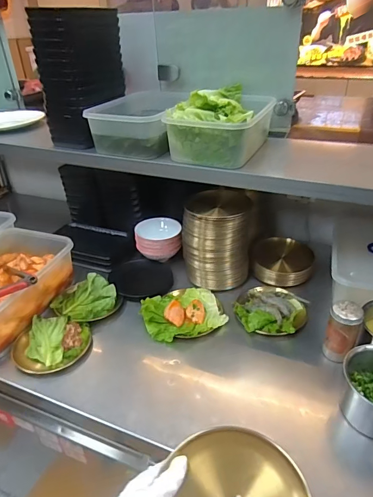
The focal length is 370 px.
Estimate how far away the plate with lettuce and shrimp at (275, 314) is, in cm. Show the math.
Edge pixels: (233, 306), (307, 316)
Actual span ≈ 18.1 cm
Span in the image = sqrt((307 - 233)^2 + (316 - 306)^2) = 75 px
Depth = focal length * actual span / span in the image = 370 * 18.1 / 75 = 89.3 cm
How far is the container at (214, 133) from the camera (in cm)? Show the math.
Edge pixels: (162, 119), (271, 119)
Actual span ≈ 27.8 cm
Span in the image = 271 - 162 = 109 px
Depth = focal length * actual span / span in the image = 370 * 27.8 / 109 = 94.4 cm
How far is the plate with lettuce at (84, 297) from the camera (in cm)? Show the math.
Edge pixels: (57, 315), (106, 279)
Actual span ≈ 15.2 cm
Span in the image = sqrt((106 - 57)^2 + (315 - 279)^2) = 61 px
Depth = focal length * actual span / span in the image = 370 * 15.2 / 61 = 92.2 cm
